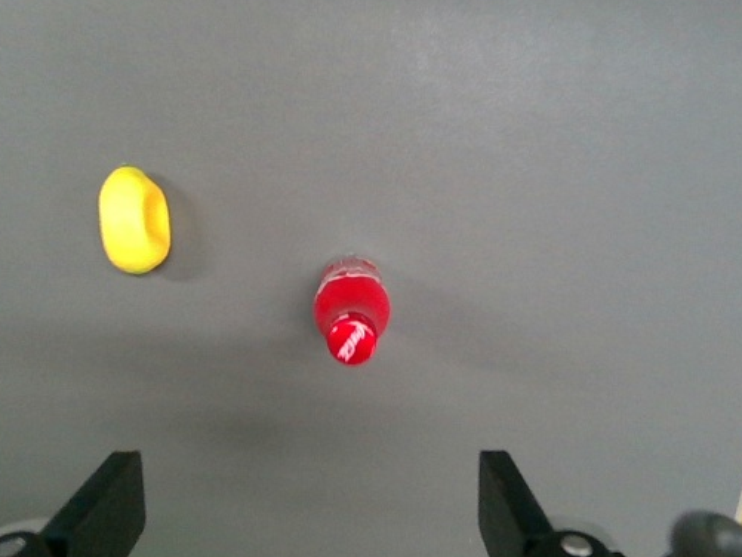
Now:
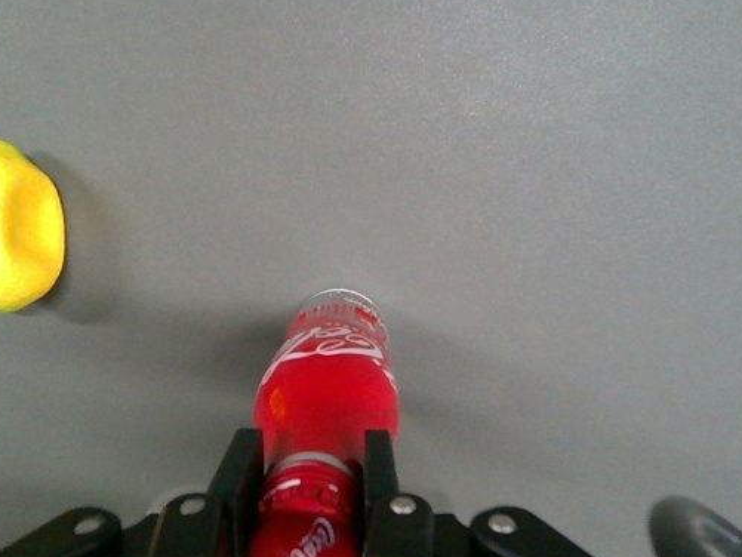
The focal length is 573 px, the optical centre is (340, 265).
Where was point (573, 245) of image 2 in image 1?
[489, 219]
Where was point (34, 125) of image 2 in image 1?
[149, 156]
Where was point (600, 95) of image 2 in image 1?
[501, 126]
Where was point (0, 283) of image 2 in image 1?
[143, 254]
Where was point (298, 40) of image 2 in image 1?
[314, 99]
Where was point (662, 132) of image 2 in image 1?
[540, 148]
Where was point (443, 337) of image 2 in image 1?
[411, 280]
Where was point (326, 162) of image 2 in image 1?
[334, 173]
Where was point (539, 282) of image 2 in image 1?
[469, 243]
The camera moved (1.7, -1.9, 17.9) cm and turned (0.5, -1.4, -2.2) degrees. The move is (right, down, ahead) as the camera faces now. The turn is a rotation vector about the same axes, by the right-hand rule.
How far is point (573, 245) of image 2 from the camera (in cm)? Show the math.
Same point in image 1: (489, 219)
Lens distortion: small
Without the rotation = (489, 219) rotated by (-0.5, 1.4, 2.2) degrees = (506, 230)
Shift in x = 506 − 573 = -67 px
Pixels from centre = 506 − 340 = 166 px
Depth = (focal length × move right − pixels from centre × move ahead) / shift = (573 × 1.7 − 166 × 17.9) / (-67) = (974.1 − 2971.4) / (-67) = -1997.3 / (-67) = 29.8 cm
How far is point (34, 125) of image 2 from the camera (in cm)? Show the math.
Same point in image 1: (149, 156)
Lens distortion: small
Without the rotation = (149, 156) rotated by (-0.5, 1.4, 2.2) degrees = (169, 155)
Shift in x = 169 − 34 = 135 px
Pixels from centre = 169 − 340 = -171 px
Depth = (focal length × move right − pixels from centre × move ahead) / shift = (573 × 1.7 − (-171) × 17.9) / 135 = (974.1 − (-3060.9)) / 135 = 4035 / 135 = 29.9 cm
